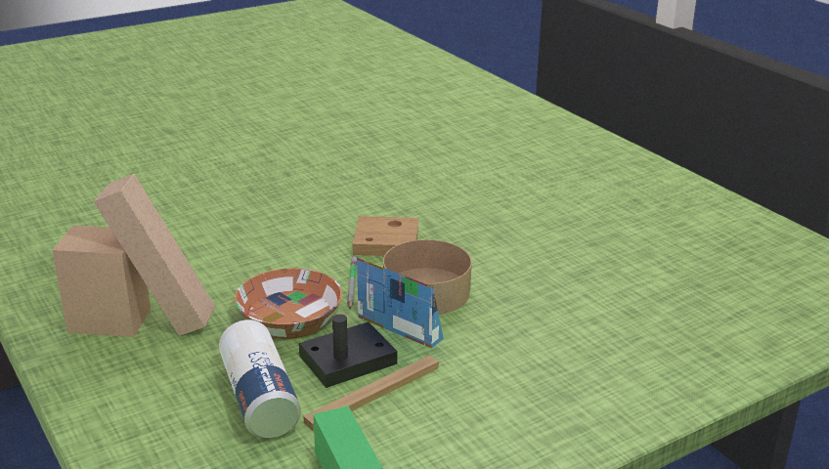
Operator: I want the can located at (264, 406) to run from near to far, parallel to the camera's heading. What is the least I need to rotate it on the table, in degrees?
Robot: around 20 degrees
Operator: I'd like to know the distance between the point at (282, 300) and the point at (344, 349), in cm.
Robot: around 15.2 centimeters
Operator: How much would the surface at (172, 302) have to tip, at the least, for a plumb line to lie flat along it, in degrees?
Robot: around 0 degrees
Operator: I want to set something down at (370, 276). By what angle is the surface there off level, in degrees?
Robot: around 90 degrees
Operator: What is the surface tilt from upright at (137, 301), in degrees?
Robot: around 0 degrees
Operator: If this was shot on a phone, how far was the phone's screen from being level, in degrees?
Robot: around 62 degrees
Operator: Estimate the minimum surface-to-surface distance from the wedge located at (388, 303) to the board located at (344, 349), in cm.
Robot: around 1.9 centimeters
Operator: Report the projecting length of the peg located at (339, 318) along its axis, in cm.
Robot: around 4.6 centimeters
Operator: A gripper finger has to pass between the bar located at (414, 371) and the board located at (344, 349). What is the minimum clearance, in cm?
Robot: around 1.8 centimeters
